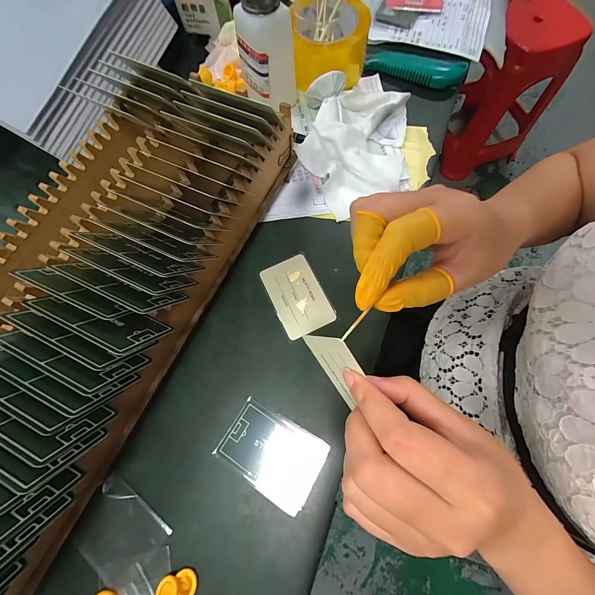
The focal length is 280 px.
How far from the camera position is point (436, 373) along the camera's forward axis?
35.4 cm

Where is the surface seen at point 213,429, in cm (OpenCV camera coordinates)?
(-7.9, 12.4, 26.1)

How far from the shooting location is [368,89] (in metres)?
0.40

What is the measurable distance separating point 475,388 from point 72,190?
1.545 feet

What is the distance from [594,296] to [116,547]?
42.5cm

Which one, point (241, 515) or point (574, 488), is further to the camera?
point (241, 515)

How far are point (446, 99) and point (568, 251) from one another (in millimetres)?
282

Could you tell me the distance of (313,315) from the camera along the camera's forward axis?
29.2 centimetres

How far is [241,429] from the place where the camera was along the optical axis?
10.18 inches

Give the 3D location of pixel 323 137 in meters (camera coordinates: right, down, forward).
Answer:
(0.031, -0.189, 0.327)

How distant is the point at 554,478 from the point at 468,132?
1255mm

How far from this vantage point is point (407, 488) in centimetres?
12.5

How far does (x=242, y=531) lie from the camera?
236 millimetres

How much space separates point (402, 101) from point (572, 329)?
1.068 ft

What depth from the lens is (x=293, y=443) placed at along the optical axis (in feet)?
0.83

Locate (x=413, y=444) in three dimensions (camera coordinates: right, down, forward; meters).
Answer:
(0.053, 0.066, 0.126)

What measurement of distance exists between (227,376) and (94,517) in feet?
0.52

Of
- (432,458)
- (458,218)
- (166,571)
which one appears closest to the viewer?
(432,458)

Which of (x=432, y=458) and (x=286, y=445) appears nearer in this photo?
(x=432, y=458)

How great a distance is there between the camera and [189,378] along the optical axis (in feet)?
0.92

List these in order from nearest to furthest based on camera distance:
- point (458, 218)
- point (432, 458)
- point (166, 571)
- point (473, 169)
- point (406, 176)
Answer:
point (432, 458)
point (458, 218)
point (166, 571)
point (406, 176)
point (473, 169)

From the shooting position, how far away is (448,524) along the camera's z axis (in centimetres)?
12.2

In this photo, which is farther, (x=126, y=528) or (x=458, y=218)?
(x=126, y=528)
